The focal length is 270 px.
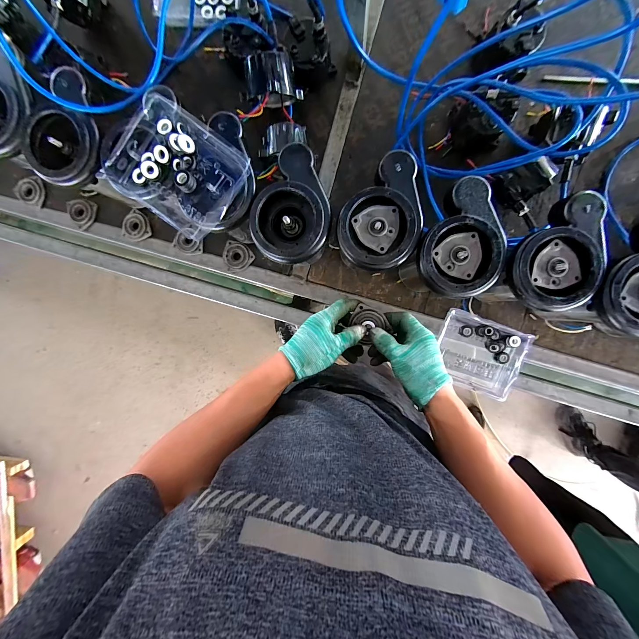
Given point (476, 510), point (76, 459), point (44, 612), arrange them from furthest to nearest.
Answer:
point (76, 459)
point (476, 510)
point (44, 612)

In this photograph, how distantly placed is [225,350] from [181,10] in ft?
4.036

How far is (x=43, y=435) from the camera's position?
1.440 metres

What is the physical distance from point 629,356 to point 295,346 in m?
0.683

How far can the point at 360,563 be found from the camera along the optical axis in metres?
0.177

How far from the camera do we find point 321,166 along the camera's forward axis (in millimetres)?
564

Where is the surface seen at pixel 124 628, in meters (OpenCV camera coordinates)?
(-0.112, 0.178, 0.155)

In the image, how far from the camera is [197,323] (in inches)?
56.97

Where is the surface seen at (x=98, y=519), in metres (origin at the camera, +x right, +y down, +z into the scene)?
(-0.197, 0.178, 0.240)

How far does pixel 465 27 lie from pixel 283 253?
584 mm

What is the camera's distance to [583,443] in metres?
1.269

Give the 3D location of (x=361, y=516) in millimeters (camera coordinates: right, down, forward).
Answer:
(33, 152, 208)

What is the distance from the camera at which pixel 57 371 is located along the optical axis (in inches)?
57.74

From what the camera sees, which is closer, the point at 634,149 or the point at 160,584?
the point at 160,584

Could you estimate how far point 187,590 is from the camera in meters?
0.163

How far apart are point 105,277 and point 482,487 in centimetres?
181.1

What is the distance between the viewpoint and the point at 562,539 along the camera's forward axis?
0.301 metres

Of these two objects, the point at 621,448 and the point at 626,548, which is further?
the point at 621,448

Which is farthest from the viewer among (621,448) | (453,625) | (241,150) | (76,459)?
(76,459)

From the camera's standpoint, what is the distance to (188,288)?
621 mm

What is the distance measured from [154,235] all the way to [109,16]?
1.555ft

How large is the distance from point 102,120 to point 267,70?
0.282 metres

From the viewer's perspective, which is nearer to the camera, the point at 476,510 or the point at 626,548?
the point at 476,510
